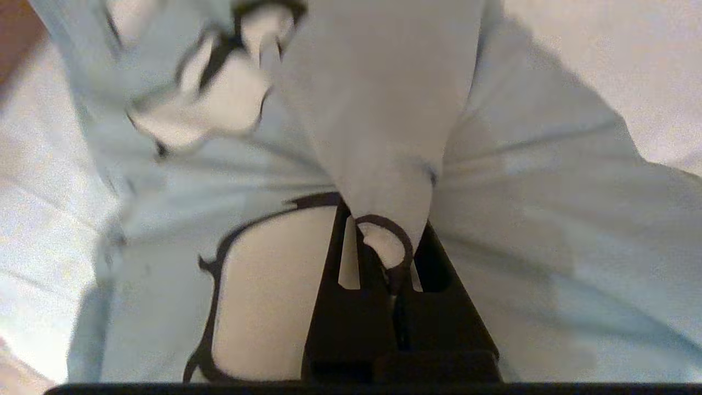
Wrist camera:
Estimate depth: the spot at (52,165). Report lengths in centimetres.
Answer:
37 centimetres from the camera.
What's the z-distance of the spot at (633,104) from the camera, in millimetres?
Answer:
It's 371 millimetres away.
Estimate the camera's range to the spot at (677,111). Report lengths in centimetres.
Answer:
Approximately 37 centimetres.
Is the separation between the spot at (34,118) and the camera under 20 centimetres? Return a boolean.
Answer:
False
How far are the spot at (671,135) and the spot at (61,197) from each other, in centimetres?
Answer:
~61 centimetres
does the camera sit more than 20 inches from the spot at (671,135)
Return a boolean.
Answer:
False
